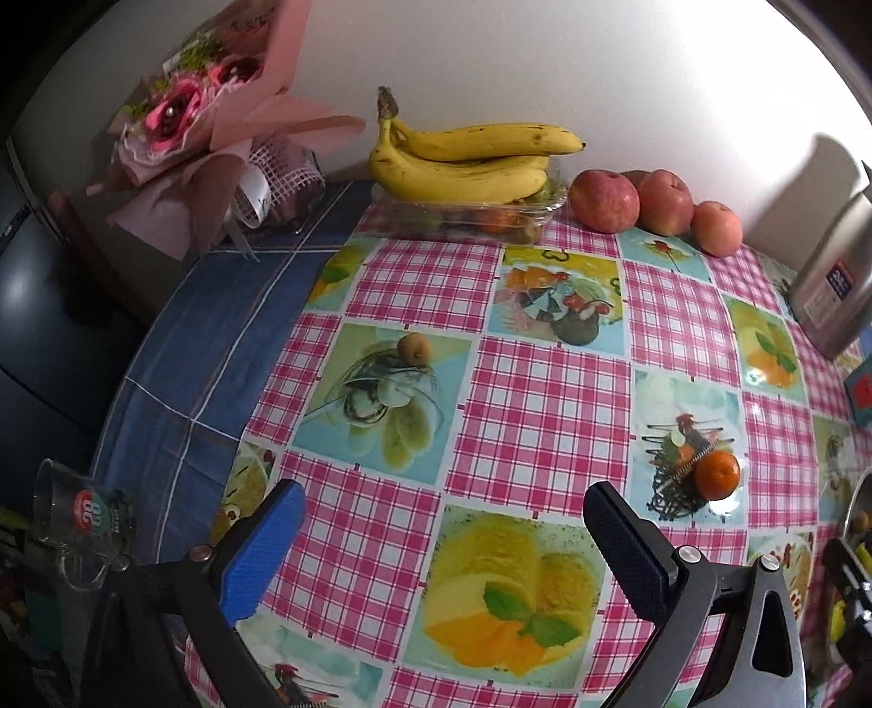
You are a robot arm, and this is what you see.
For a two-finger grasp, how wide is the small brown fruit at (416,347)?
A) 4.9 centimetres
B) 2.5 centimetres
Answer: B) 2.5 centimetres
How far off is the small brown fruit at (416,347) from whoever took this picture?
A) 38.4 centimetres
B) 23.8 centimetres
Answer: B) 23.8 centimetres
